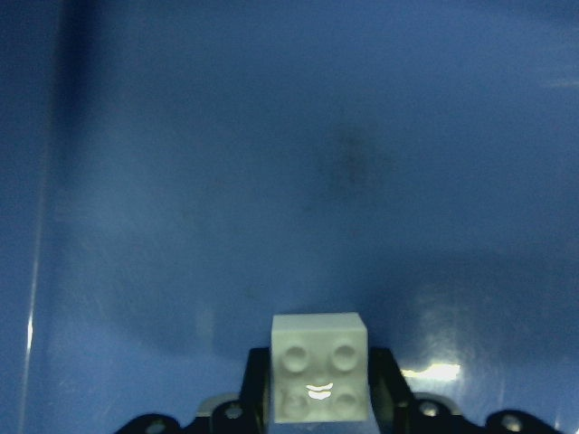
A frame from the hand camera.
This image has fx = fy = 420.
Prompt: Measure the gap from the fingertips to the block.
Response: ~1.0 inches.

